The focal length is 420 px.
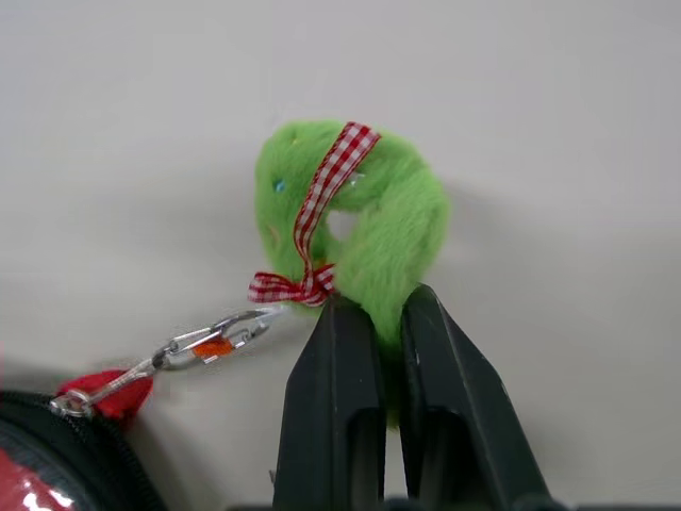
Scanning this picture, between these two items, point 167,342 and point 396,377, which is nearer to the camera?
point 396,377

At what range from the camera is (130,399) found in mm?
143

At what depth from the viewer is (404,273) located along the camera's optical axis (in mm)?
77

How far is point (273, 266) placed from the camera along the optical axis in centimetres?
10.6

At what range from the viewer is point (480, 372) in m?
0.067

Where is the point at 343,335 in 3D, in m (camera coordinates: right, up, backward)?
(0.001, -0.013, -0.069)

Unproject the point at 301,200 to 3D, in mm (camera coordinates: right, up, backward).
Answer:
(-8, 13, -98)

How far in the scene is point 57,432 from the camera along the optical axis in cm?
13.0

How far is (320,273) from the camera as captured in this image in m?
0.096

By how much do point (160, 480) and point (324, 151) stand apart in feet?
0.403

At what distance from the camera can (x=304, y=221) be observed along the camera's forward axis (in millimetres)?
97

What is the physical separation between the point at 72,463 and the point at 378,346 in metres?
0.111

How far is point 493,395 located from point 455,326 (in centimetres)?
1.2

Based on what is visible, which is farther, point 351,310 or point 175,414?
point 175,414

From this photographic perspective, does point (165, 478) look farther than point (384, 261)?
Yes

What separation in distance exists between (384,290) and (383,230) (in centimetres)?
1.2

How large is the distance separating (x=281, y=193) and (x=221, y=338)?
6.3cm

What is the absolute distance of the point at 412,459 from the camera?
0.068 m

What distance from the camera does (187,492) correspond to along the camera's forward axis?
138 mm

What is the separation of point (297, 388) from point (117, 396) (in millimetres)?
106

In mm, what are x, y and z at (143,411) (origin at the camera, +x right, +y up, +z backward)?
(-67, -54, -145)
